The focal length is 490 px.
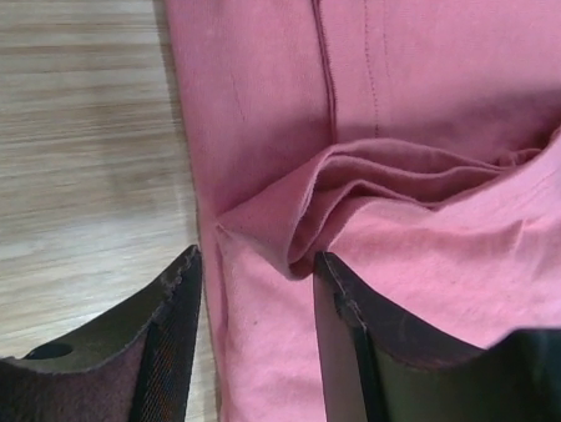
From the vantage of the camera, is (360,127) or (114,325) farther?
(360,127)

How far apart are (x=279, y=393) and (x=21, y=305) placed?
10.7 centimetres

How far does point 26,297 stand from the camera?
0.154m

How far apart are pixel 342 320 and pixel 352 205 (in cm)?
7.4

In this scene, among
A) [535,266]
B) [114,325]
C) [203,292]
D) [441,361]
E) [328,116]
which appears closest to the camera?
[441,361]

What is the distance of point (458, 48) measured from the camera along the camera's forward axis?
0.172 metres

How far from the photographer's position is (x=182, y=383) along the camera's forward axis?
0.359 ft

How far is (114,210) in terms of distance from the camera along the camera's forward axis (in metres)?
0.152

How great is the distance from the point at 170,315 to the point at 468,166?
0.438ft

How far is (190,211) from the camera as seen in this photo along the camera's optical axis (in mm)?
165

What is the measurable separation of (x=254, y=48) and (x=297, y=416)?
0.524ft

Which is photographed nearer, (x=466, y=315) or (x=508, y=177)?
(x=508, y=177)

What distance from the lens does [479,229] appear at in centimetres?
20.4

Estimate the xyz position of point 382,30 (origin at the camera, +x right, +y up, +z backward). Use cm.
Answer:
(3.3, 5.8, -15.5)

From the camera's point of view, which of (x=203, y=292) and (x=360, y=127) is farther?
(x=203, y=292)

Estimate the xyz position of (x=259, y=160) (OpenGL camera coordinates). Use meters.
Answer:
(-0.007, 0.016, -0.156)

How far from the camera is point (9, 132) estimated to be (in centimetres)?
12.7

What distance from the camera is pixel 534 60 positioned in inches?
7.50

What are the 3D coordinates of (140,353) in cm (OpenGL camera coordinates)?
(-2.1, -2.1, -7.3)

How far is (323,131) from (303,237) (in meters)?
0.036

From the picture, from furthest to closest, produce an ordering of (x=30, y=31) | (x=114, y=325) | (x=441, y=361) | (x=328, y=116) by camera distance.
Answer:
1. (x=328, y=116)
2. (x=30, y=31)
3. (x=114, y=325)
4. (x=441, y=361)

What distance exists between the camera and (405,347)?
0.242ft

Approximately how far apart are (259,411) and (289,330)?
0.135 ft
